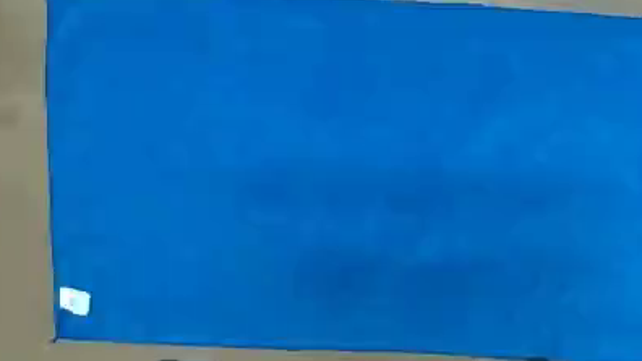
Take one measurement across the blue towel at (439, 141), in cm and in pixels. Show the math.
True size ≈ 34.0 cm
Edge pixels: (428, 351), (447, 5)
Size in the image = √((447 − 428)² + (351 − 5)²) = 347 px
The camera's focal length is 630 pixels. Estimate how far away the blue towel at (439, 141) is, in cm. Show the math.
Distance = focal length × true size / size in the image = 630 × 34.0 / 347 = 61.7 cm
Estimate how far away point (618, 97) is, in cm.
59.1
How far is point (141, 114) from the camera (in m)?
0.591
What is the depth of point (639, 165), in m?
0.602
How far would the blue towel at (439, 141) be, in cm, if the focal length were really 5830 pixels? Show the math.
Distance = focal length × true size / size in the image = 5830 × 34.0 / 347 = 571.2 cm
